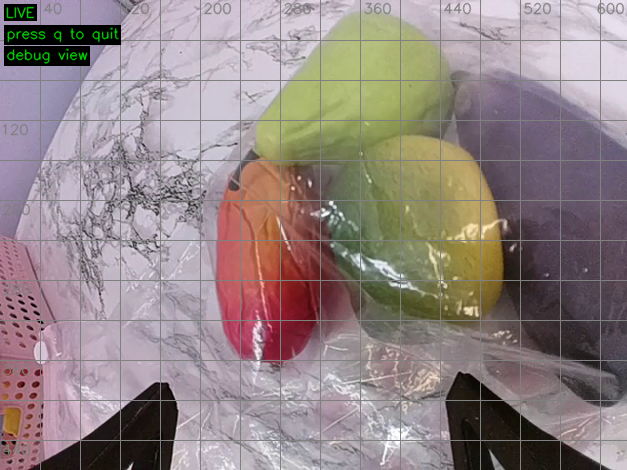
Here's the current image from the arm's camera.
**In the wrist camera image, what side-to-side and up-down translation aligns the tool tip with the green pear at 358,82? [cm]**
Approximately 1.7 centimeters right and 8.6 centimeters up.

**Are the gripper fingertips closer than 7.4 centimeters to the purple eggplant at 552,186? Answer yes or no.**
no

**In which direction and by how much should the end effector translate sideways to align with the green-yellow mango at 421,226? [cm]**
Roughly 2.9 centimeters right for the green-yellow mango at 421,226.

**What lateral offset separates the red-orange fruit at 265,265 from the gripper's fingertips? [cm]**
Should be 1.8 centimeters left.

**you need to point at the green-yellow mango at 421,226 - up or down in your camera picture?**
Up in the wrist-cam view.

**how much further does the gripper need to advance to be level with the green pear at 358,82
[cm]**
The green pear at 358,82: 6.4 centimeters.

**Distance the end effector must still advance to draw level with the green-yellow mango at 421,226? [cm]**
1.8 centimeters ahead.

